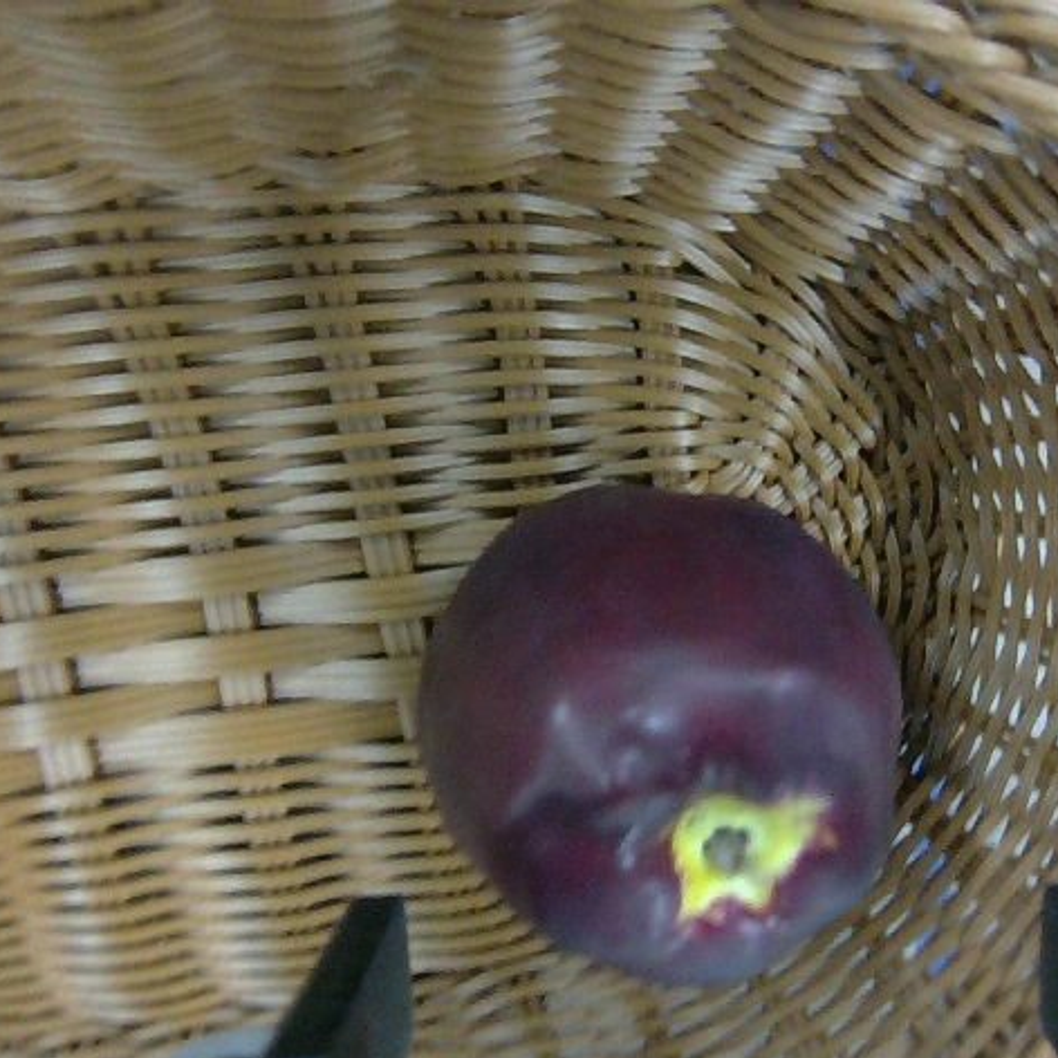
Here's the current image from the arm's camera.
From this photo, how wide is the dark maroon apple located at 660,700, in inches? No need to be exact.

3

From where this photo was taken, how far away is the dark maroon apple located at 660,700, in inches? No need to be exact.

6

